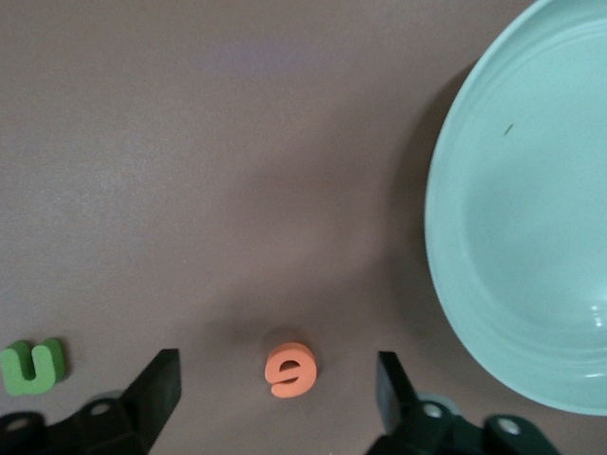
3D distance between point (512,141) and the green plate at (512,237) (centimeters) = 4.5
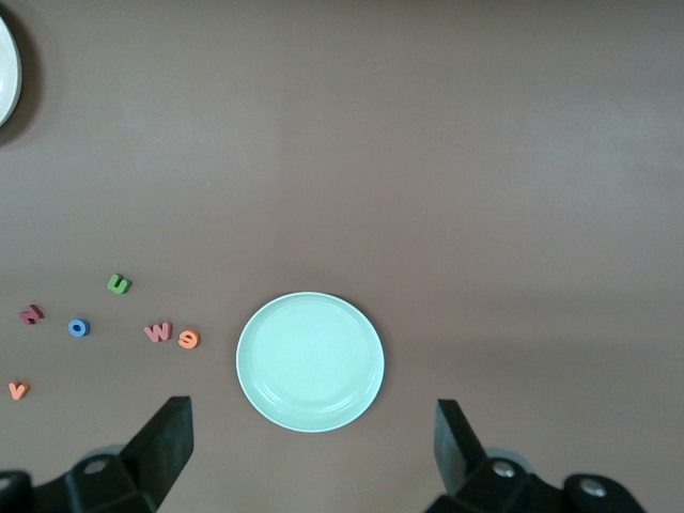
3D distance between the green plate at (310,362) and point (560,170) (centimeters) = 41.4
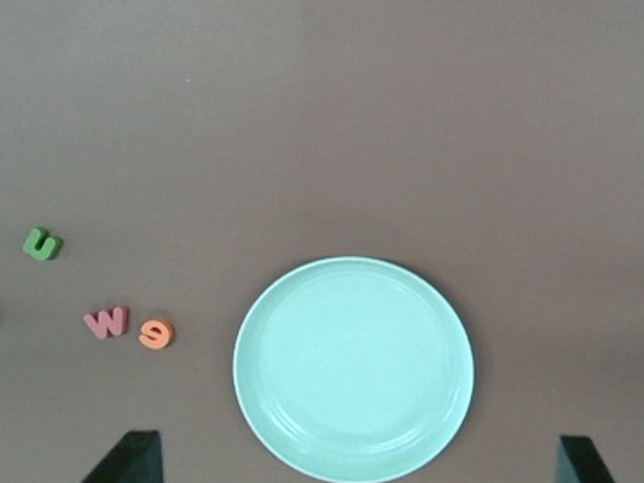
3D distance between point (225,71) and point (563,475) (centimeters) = 46.9
